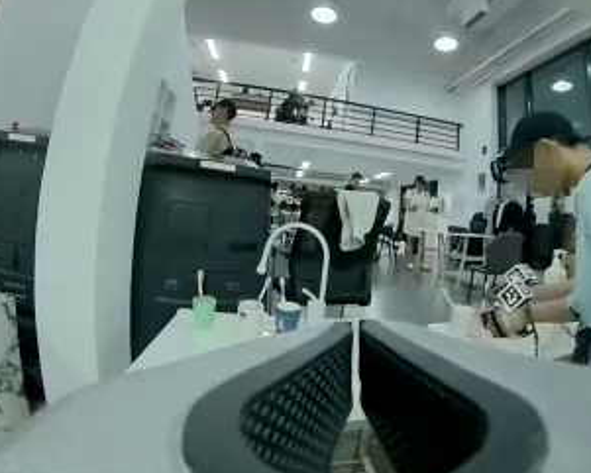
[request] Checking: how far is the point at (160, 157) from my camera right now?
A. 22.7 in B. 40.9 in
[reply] B.
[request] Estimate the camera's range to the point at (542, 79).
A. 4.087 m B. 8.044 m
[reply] A.
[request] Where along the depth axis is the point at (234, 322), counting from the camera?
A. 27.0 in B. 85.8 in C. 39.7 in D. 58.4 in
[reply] C.
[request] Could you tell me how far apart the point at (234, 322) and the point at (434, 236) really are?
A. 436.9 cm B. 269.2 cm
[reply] A.
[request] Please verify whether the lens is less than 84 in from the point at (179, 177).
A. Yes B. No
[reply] A.
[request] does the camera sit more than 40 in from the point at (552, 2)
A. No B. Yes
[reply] B.
